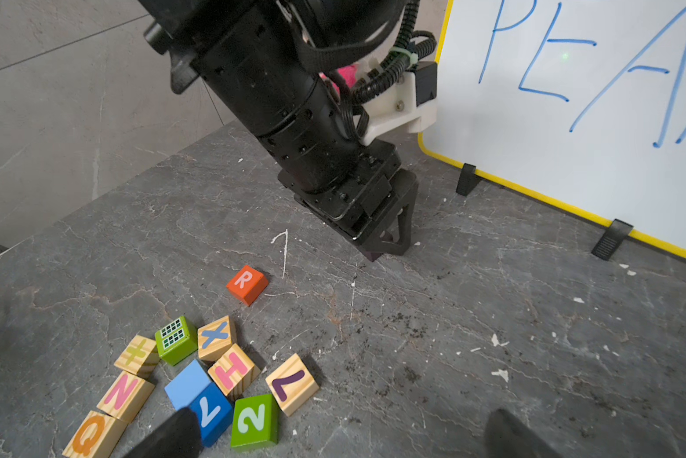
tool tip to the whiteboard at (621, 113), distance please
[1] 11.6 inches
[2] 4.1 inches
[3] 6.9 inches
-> [1] 11.6 inches
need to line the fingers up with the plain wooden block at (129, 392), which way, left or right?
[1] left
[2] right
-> [1] left
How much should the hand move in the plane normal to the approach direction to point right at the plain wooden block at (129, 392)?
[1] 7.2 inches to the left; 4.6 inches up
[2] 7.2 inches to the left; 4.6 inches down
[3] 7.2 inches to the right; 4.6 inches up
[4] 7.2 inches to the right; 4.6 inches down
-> [2] 7.2 inches to the left; 4.6 inches down
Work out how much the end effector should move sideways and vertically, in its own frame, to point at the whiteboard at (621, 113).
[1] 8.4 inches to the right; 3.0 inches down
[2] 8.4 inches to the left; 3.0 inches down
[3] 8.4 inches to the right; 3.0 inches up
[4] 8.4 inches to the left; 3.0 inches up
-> [3] 8.4 inches to the right; 3.0 inches up
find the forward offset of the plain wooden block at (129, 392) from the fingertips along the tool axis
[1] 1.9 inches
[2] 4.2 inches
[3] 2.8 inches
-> [2] 4.2 inches
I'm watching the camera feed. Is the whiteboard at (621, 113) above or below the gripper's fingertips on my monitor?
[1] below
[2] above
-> [2] above
